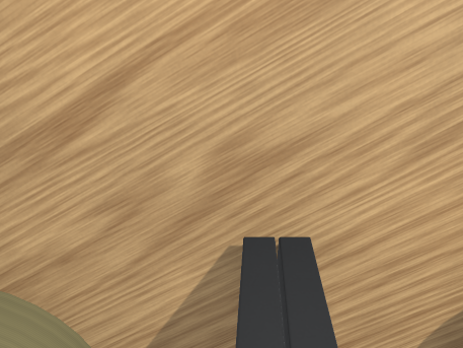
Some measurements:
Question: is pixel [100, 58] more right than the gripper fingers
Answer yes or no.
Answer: No.

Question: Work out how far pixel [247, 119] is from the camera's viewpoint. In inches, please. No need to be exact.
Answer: Looks like 4 in.

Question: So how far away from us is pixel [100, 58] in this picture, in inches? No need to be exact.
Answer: The depth is 4 in.

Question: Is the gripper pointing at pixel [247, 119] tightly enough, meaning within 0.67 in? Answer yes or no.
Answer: No.

